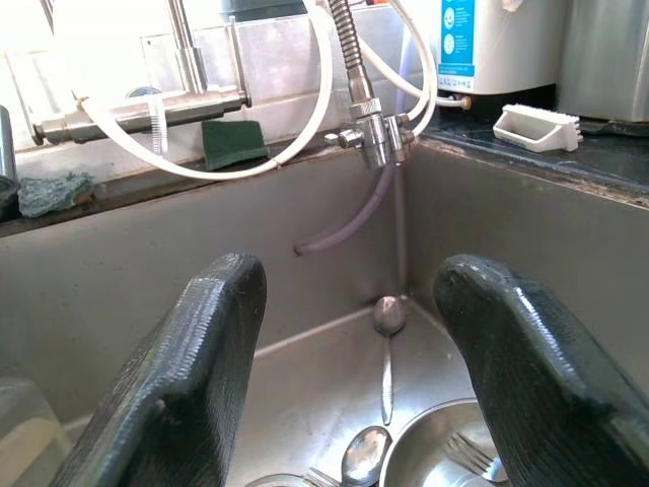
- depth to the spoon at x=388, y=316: 48.8 centimeters.
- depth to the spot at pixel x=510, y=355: 7.1 centimeters.
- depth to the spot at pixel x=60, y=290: 36.5 centimeters.
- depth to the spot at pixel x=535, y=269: 32.1 centimeters.
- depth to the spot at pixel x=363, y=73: 30.0 centimeters.
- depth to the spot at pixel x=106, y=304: 38.6 centimeters.
